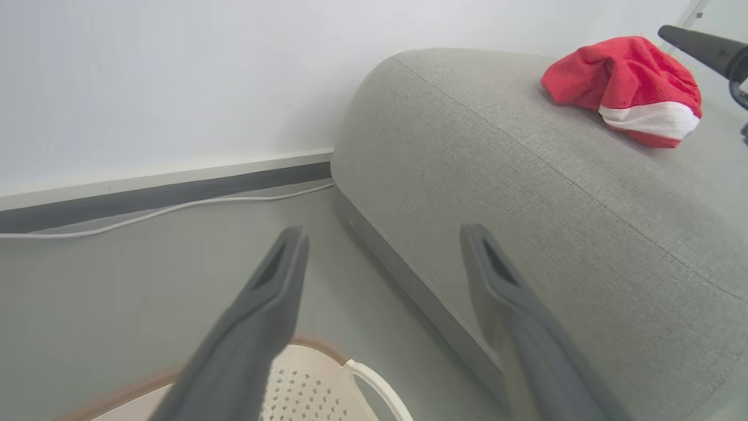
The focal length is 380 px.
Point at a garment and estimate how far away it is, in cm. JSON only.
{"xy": [621, 80], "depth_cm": 40.2}
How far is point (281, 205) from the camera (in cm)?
72.5
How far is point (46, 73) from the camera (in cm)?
42.8
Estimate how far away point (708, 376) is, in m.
0.313
